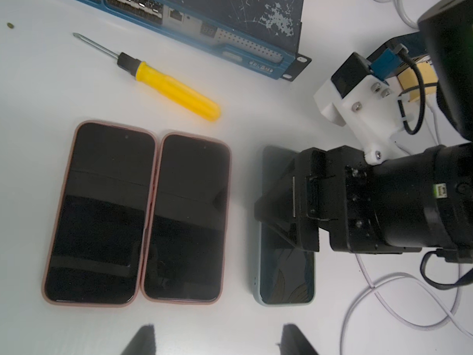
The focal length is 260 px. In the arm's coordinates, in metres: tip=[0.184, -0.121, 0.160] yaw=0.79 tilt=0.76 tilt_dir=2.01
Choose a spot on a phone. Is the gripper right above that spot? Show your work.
Phone: at (183, 275)
Where the gripper would land: (165, 287)
Gap right in the image ≈ 0.016 m
Gap up in the image ≈ 0.010 m
Image right, in the arm's axes = (cos(yaw), sin(yaw)) = (cos(0.79), sin(0.79)) = (0.704, 0.710)
Image up, in the arm's axes = (-sin(yaw), cos(yaw)) = (-0.710, 0.704)
Move = gap right × image right + gap up × image up = 0.016 × (0.704, 0.710) + 0.010 × (-0.710, 0.704) = (0.004, 0.018) m
Goal = tip + move = (0.184, -0.121) + (0.004, 0.018) = (0.188, -0.103) m
Distance to move = √(0.004² + 0.018²) = 0.018 m
Lined up (within 0.02 m)? 0.018 < 0.02, so yes
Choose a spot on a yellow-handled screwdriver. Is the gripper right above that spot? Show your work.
Yellow-handled screwdriver: at (183, 94)
Where the gripper would land: (165, 287)
Gap right in the image ≈ 0.010 m
Gap up in the image ≈ 0.176 m
Image right, in the arm's axes = (cos(yaw), sin(yaw)) = (cos(0.79), sin(0.79)) = (0.704, 0.710)
Image up, in the arm's axes = (-sin(yaw), cos(yaw)) = (-0.710, 0.704)
Move = gap right × image right + gap up × image up = 0.010 × (0.704, 0.710) + 0.176 × (-0.710, 0.704) = (-0.118, 0.131) m
Goal = tip + move = (0.184, -0.121) + (-0.118, 0.131) = (0.066, 0.010) m
Distance to move = √((-0.118)² + 0.131²) = 0.176 m
Lined up (within 0.02 m)? 0.176 ≥ 0.02, so no
